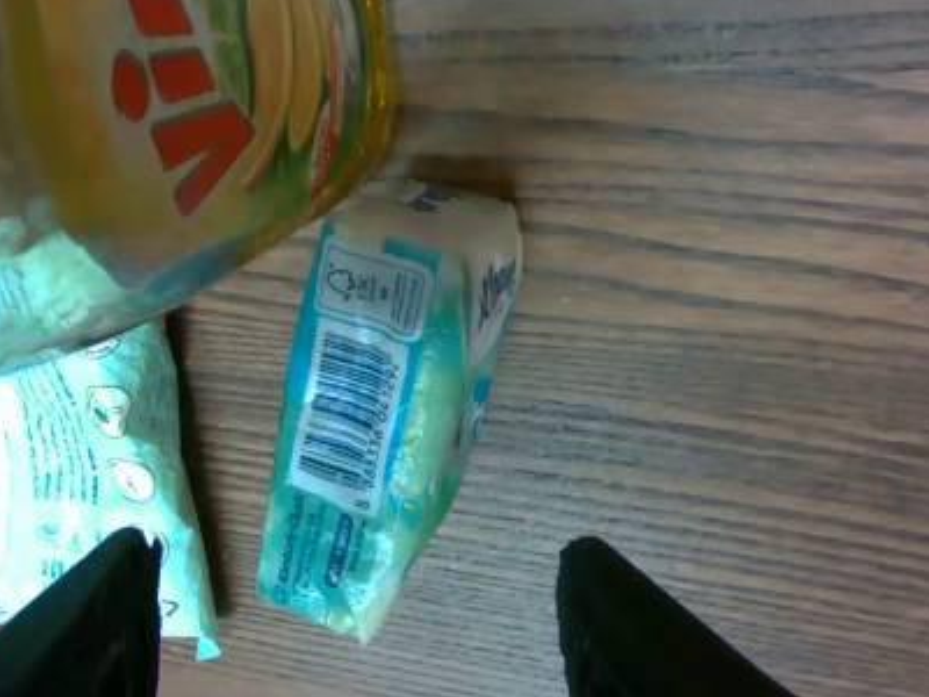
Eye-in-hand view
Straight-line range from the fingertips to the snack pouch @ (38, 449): 112 mm.
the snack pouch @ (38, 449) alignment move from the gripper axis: 79 mm left / 34 mm down.
